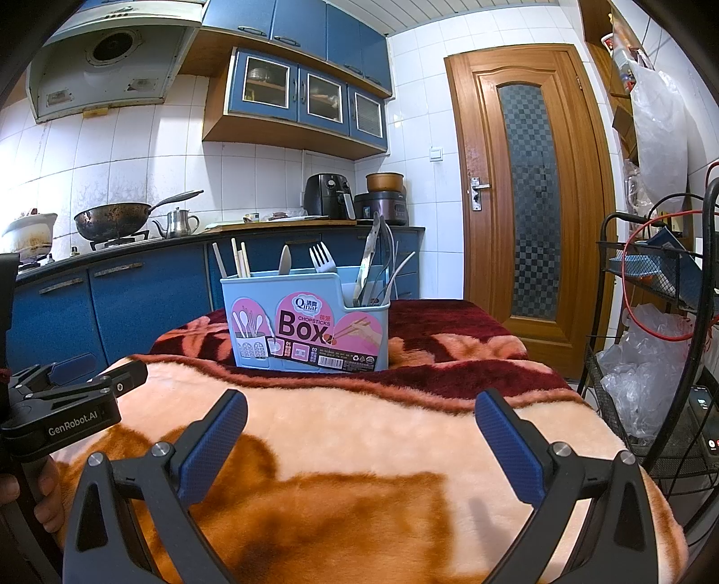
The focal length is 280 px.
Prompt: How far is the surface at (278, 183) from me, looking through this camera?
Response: 138.1cm

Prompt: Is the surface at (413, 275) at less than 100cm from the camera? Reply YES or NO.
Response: NO

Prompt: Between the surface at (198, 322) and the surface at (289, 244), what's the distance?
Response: 54.0cm

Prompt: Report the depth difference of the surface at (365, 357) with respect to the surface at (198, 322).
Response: -18.7cm

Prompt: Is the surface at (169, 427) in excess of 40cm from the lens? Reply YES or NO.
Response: NO

